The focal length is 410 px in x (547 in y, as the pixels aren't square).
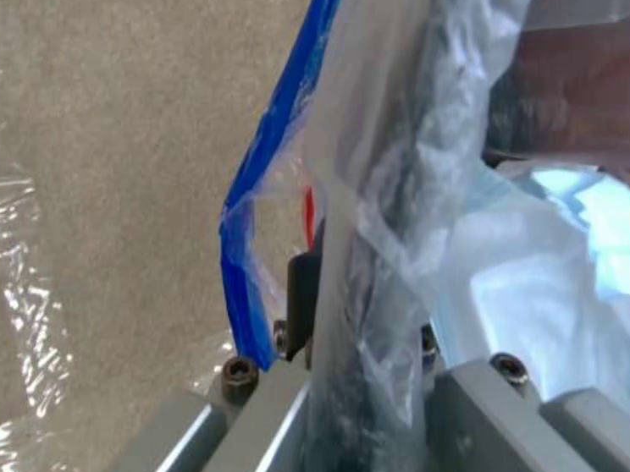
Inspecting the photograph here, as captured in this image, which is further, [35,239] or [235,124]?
[235,124]

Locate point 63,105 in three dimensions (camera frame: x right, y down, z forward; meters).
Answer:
(-0.247, -0.097, 0.398)

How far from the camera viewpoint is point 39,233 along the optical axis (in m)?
0.39

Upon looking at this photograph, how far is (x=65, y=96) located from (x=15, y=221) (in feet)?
0.33

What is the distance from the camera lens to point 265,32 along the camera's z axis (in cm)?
47.3

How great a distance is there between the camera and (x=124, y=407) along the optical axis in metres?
0.41

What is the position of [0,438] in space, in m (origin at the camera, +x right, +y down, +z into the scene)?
(-0.296, 0.143, 0.372)

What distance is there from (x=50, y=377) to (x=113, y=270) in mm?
96

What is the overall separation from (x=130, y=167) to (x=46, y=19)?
0.434 feet

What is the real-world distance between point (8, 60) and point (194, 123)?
17.6 centimetres

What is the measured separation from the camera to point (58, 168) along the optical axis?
394mm

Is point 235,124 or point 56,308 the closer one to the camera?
point 56,308

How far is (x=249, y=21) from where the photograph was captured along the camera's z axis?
466 mm

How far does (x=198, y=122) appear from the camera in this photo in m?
0.44

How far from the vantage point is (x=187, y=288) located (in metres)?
0.43

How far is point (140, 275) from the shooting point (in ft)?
1.37

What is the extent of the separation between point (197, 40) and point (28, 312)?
0.27 meters

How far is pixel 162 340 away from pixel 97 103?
0.19 meters

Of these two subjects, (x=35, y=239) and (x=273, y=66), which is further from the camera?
(x=273, y=66)

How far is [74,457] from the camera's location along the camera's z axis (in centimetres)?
39.3

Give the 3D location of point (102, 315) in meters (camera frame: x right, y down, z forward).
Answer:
(-0.213, 0.060, 0.405)
